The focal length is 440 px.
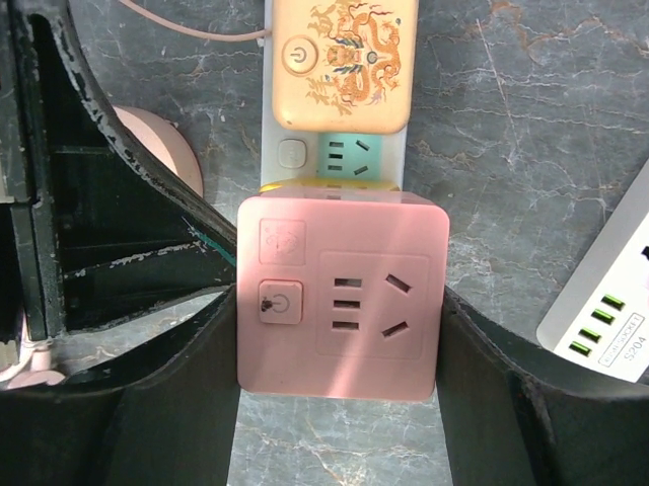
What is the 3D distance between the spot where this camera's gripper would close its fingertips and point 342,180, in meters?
0.099

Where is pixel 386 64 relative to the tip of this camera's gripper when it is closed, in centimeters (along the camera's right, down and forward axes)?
(1.9, -8.6, 1.8)

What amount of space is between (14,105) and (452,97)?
0.210m

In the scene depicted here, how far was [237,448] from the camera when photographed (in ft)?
1.069

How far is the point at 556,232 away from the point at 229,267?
0.191 meters

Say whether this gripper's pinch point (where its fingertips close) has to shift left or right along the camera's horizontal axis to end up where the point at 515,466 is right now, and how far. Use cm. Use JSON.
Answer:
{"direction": "right", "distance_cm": 2.7}

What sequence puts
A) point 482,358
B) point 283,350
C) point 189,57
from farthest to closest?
point 189,57 → point 283,350 → point 482,358

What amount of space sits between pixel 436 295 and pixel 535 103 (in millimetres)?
174

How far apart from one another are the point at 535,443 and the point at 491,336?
0.107ft

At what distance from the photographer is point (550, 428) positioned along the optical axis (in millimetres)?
61

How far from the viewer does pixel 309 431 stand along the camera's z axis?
12.30 inches

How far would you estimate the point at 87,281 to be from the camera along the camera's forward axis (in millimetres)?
147

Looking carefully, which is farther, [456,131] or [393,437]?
[393,437]

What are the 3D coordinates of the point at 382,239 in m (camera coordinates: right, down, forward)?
(0.016, -0.001, 0.121)

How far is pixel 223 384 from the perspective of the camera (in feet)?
0.375

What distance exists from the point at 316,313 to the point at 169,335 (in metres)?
0.040

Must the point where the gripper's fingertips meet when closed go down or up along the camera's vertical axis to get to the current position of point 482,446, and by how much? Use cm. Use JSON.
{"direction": "down", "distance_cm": 2.6}

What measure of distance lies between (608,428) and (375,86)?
14.7 centimetres

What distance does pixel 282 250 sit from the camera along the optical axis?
12.3 cm

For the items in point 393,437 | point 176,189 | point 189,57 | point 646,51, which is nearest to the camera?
point 176,189

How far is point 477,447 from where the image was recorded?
0.312 ft

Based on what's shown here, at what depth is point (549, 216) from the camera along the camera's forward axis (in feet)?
0.826

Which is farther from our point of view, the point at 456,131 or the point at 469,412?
the point at 456,131

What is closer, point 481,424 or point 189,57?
point 481,424

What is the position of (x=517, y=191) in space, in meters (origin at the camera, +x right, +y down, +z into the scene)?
(0.114, -0.030, 0.252)

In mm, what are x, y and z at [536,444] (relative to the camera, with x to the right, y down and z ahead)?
(33, 31, 65)

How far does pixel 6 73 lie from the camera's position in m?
0.103
